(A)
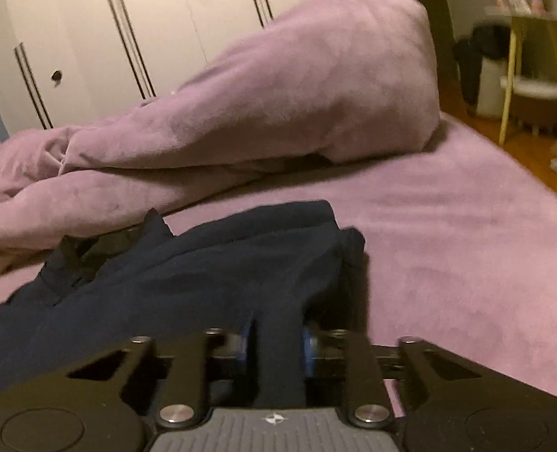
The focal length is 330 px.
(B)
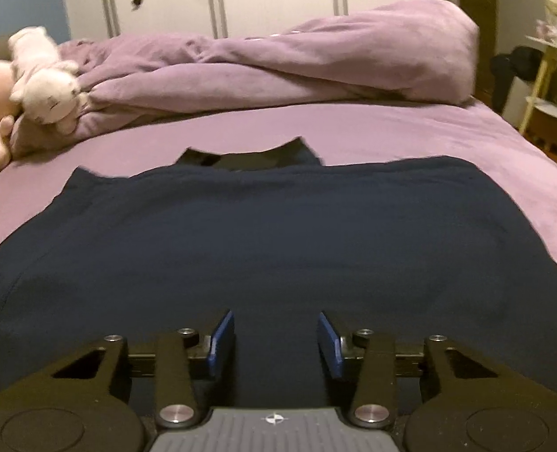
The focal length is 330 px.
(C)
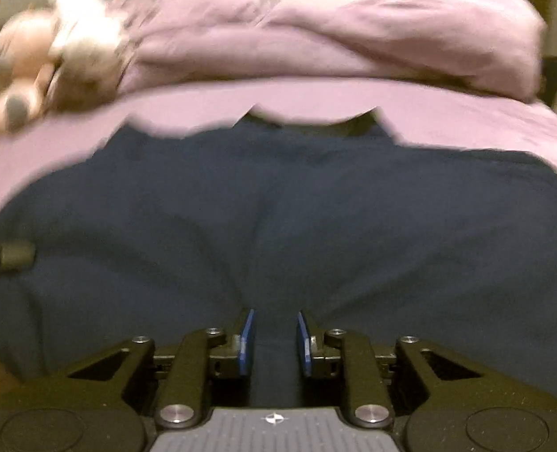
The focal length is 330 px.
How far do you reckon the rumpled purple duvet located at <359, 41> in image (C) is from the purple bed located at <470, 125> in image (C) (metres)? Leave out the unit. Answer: 0.301
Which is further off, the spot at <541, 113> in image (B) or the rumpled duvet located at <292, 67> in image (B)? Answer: spot at <541, 113> in image (B)
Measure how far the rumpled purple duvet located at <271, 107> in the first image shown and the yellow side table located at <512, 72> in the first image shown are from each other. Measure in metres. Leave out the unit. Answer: 1.551
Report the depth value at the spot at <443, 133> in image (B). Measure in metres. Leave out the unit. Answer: 0.510
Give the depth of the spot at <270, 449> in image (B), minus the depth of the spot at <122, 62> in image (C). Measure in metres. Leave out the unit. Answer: -0.659
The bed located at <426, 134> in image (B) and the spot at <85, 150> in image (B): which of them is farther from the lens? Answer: spot at <85, 150> in image (B)
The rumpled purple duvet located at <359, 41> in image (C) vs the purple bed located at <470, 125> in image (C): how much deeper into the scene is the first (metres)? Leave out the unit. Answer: 0.150
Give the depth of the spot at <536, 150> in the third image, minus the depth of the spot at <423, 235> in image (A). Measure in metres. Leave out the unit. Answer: 0.111
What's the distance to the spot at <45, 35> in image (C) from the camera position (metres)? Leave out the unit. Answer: 0.675
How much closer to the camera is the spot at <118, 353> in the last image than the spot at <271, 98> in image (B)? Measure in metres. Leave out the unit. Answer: 0.611
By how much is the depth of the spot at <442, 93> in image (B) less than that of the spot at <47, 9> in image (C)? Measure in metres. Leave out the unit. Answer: 0.102
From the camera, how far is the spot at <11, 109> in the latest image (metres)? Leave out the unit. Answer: 0.668
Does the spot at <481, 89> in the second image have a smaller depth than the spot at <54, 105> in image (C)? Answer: No
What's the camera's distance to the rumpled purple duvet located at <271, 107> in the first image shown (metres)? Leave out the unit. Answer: 0.380
